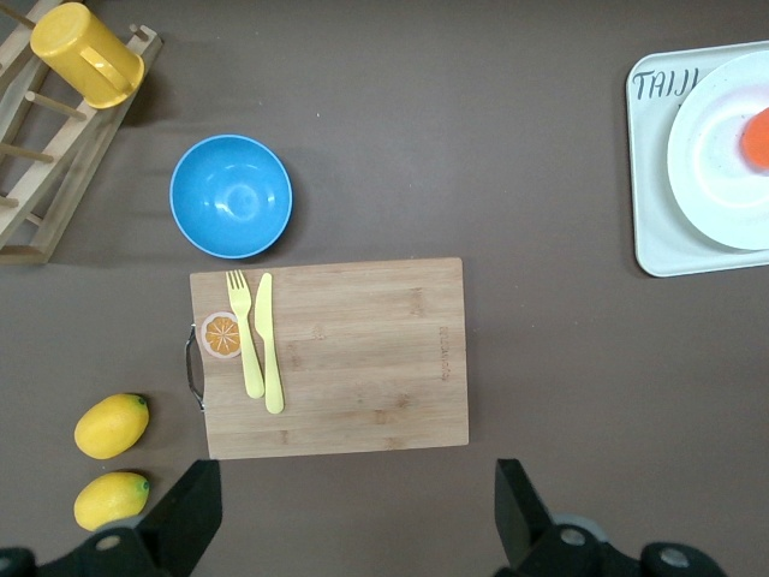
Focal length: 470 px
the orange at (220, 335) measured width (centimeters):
4.6
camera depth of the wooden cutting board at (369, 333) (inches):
22.4
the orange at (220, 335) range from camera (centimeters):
56.6
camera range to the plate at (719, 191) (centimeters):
57.0
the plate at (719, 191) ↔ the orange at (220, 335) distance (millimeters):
638
